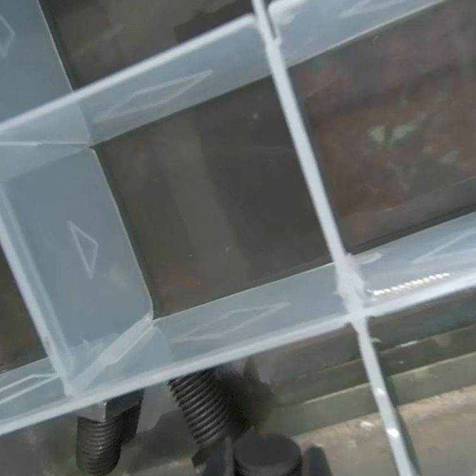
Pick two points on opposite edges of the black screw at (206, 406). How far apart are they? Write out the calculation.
Physical size ≈ 1.6 cm
Edges: (185, 416), (228, 396)
Apparent size = sqrt((228 - 185)^2 + (416 - 396)^2) = 47 px
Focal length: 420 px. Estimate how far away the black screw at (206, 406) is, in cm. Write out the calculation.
Distance = focal length * physical size / apparent size = 420 * 1.6 / 47 = 14.3 cm
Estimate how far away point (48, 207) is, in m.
0.12
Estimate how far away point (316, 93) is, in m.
0.14
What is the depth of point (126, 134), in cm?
15.1
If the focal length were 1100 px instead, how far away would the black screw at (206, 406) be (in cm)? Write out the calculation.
Distance = focal length * physical size / apparent size = 1100 * 1.6 / 47 = 37.4 cm
